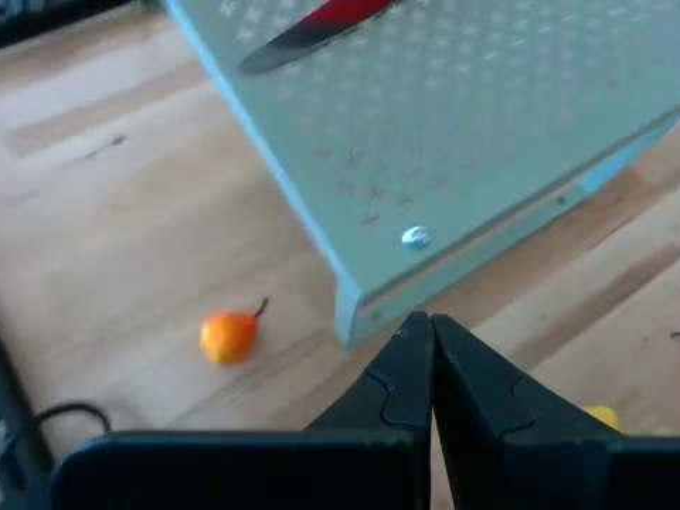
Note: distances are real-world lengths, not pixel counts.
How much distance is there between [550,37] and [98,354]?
1.017 feet

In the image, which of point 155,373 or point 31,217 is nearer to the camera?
point 155,373

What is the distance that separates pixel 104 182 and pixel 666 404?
0.424 meters

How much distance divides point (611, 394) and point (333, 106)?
270 millimetres

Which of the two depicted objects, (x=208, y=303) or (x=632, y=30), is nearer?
(x=632, y=30)

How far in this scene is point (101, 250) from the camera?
12.67 inches

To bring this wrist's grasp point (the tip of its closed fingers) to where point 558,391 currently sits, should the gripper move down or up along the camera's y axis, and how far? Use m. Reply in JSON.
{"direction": "down", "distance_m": 0.073}

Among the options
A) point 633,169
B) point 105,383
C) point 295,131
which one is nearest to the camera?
point 295,131

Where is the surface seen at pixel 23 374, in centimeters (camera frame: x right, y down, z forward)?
(-19.3, 7.3, 29.7)

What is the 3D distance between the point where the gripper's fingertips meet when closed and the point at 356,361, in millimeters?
201

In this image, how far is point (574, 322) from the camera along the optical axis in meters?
0.312

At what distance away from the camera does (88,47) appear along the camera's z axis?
1.223ft

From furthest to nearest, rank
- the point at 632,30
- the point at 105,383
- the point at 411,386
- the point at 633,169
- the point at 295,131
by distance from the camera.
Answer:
the point at 633,169
the point at 105,383
the point at 632,30
the point at 295,131
the point at 411,386

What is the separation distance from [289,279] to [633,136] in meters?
0.219

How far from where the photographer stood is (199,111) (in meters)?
0.357

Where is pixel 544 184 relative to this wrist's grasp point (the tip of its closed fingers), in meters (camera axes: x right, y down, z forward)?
(0.060, -0.047, 0.065)

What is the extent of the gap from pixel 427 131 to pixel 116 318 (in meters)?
0.237

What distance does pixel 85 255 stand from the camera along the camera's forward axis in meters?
0.321

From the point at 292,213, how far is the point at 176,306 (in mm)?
100

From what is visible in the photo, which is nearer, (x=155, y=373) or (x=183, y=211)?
(x=155, y=373)

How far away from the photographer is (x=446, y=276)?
32.0 centimetres

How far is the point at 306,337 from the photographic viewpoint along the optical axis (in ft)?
1.005

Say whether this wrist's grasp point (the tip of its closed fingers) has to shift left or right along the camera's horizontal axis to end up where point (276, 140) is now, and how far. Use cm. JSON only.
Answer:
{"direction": "left", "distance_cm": 4.3}

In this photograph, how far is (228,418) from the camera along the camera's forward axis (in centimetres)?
29.0

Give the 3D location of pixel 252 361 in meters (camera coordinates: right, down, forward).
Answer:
(-0.055, 0.069, 0.301)

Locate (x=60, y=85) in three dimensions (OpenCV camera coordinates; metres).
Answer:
(-0.208, -0.127, 0.361)

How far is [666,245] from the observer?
1.090ft
